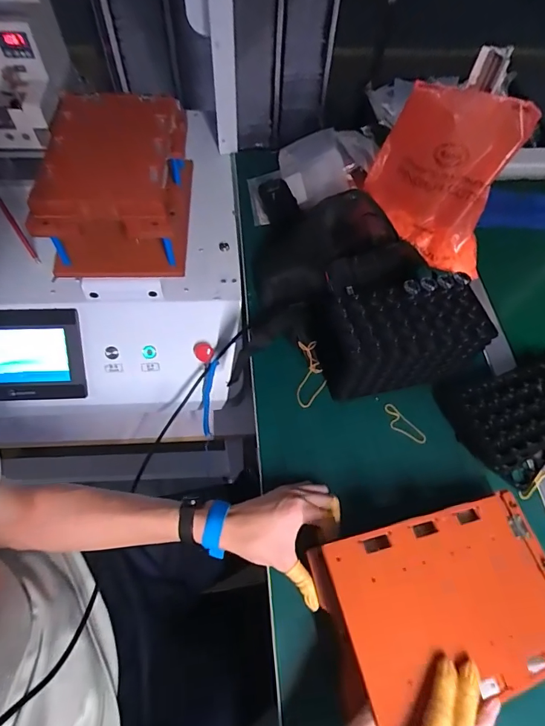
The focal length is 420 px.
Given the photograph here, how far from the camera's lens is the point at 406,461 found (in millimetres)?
544

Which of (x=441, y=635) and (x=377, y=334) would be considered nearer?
(x=441, y=635)

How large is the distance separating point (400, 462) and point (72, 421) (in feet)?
1.751

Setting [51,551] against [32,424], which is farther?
[32,424]

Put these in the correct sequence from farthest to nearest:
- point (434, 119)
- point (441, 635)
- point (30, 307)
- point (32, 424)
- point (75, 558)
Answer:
point (32, 424) > point (30, 307) > point (434, 119) > point (75, 558) > point (441, 635)

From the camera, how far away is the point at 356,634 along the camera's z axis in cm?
37.1

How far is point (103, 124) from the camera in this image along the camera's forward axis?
0.585m

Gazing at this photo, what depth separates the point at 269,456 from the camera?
1.866 ft

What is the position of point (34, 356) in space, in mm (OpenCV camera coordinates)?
(-367, -10, 650)

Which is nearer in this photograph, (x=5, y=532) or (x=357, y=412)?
(x=5, y=532)

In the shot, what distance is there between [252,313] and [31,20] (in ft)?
1.814

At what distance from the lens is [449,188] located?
0.622m

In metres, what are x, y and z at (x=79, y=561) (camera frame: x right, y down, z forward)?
(-0.228, 0.235, 0.497)

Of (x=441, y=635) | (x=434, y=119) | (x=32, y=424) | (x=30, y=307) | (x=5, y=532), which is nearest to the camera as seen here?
(x=441, y=635)

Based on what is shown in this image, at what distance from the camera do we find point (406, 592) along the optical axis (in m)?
0.395

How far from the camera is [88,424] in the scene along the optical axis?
724mm

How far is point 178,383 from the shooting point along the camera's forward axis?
690mm

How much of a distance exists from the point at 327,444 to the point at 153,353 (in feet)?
1.021

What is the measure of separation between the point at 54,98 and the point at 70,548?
63.0cm

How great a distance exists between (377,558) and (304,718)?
160 millimetres

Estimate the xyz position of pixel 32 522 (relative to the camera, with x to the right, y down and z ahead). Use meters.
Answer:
(-0.251, 0.167, 0.441)

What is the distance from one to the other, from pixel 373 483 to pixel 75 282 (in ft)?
1.697

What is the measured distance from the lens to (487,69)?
1.836 feet
